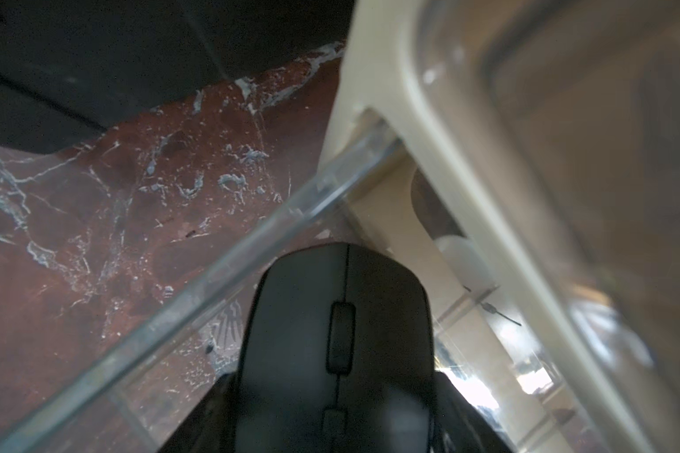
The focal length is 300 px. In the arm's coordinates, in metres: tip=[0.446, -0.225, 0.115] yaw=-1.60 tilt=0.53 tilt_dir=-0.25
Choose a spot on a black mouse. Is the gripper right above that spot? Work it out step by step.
Black mouse: pixel (335, 318)
Going straight down, the gripper lands at: (332, 383)
Offset right in the picture ≈ -0.001 m
Offset up in the picture ≈ 0.022 m
Picture right, in the arm's axes = (cos(yaw), sin(yaw)) = (cos(-1.60), sin(-1.60)) = (-0.029, -1.000)
Picture up, in the arm's axes = (-sin(yaw), cos(yaw)) = (1.000, -0.029)
Move = offset right × picture right + offset up × picture up = -0.001 × (-0.029, -1.000) + 0.022 × (1.000, -0.029) = (0.022, 0.000) m
Goal = tip + move = (0.446, -0.225) + (0.022, 0.000) = (0.468, -0.225) m
Length of the move = √(0.022² + 0.000²) = 0.022 m
Lined up (within 0.02 m)? 0.022 ≥ 0.02, so no
